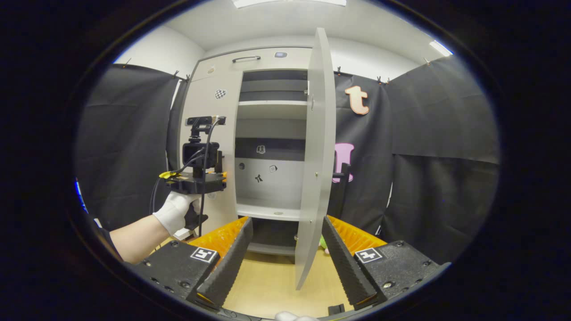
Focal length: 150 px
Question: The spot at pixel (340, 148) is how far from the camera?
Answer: 0.979 m.

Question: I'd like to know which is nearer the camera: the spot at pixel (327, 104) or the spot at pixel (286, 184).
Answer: The spot at pixel (327, 104).

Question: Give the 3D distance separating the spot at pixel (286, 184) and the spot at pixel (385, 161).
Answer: 0.815 m.

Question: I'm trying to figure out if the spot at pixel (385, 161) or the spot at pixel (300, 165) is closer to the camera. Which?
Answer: The spot at pixel (300, 165).

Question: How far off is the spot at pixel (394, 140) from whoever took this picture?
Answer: 0.877 m.

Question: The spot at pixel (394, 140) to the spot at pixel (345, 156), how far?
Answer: 0.457 m.

